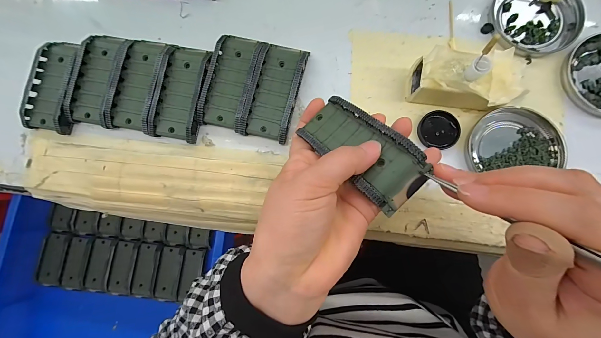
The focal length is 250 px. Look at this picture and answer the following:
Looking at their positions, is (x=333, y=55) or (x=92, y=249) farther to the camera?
(x=92, y=249)

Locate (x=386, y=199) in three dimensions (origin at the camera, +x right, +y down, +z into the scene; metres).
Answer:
(0.054, 0.019, 0.159)

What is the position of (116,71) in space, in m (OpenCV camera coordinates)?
(-0.181, -0.095, 0.249)

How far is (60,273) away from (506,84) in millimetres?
699

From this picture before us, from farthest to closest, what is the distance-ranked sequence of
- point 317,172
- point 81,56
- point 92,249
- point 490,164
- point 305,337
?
1. point 92,249
2. point 81,56
3. point 490,164
4. point 305,337
5. point 317,172

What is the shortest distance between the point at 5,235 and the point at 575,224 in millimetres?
688

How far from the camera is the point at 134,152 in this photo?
0.253 m

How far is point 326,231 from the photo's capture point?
14.1 centimetres

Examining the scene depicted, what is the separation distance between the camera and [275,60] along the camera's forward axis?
243 mm

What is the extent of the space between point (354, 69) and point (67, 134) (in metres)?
0.298

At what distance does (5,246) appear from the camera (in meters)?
0.421

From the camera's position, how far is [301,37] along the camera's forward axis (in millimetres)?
258

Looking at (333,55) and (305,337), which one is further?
(333,55)

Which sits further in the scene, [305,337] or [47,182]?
[47,182]

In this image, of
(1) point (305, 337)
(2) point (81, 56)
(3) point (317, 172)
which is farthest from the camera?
(2) point (81, 56)

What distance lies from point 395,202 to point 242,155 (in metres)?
0.147

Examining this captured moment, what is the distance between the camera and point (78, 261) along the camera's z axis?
1.507ft

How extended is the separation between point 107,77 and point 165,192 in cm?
12.9

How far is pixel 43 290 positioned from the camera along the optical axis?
45.3 centimetres

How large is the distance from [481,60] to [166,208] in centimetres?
30.1

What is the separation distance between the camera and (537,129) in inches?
9.03

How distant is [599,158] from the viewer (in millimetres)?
230

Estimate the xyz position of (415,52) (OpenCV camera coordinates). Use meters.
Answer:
(0.113, -0.114, 0.248)
